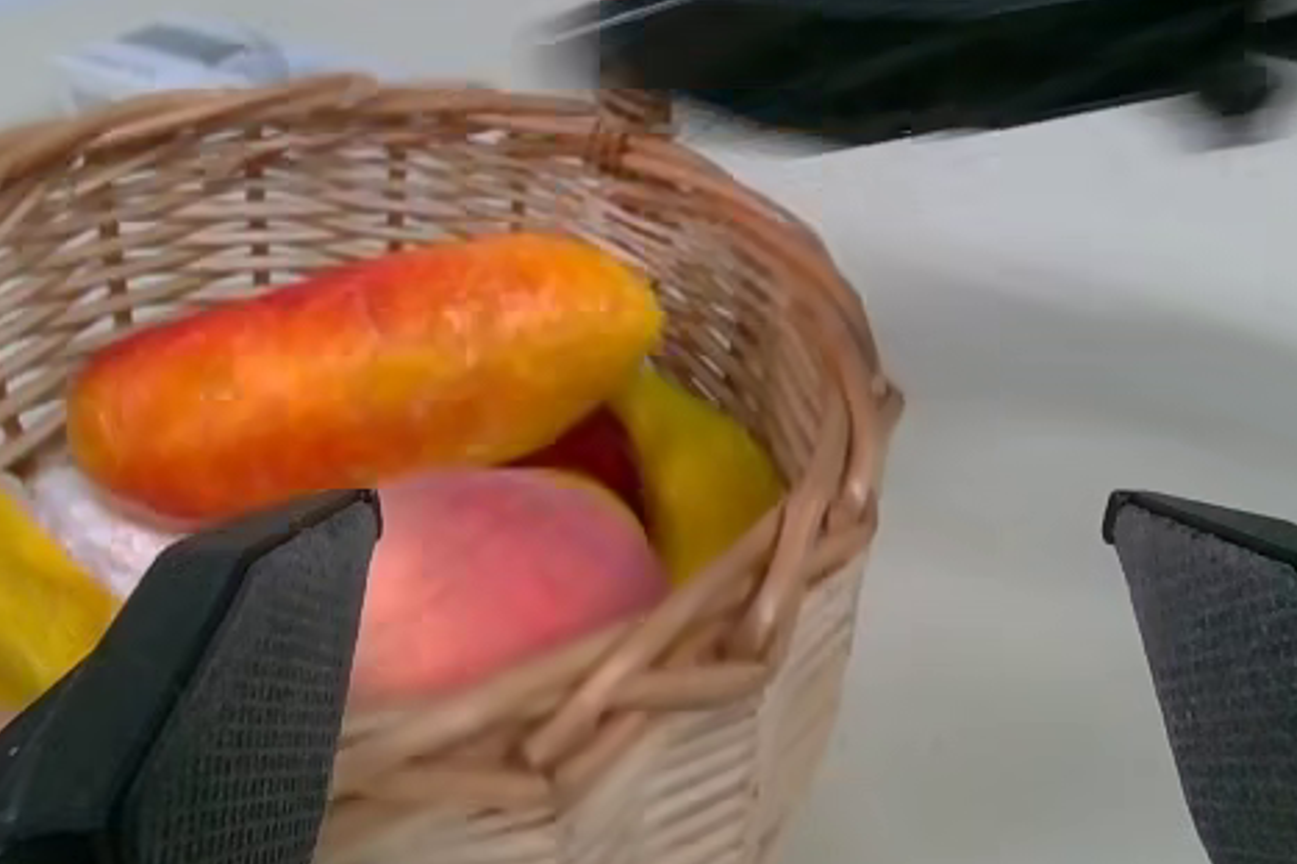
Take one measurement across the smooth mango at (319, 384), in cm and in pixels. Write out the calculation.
True size ≈ 11.5 cm
Endpoints: (71, 435), (661, 314)
Apparent size = sqrt((661 - 71)^2 + (435 - 314)^2) = 602 px
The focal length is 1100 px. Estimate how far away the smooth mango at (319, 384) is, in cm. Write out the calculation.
Depth = focal length * true size / apparent size = 1100 * 11.5 / 602 = 21.0 cm
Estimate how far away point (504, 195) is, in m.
0.264
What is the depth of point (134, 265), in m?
0.259
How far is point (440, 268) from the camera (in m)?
0.211
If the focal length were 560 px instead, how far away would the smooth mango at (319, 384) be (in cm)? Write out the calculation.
Depth = focal length * true size / apparent size = 560 * 11.5 / 602 = 10.7 cm
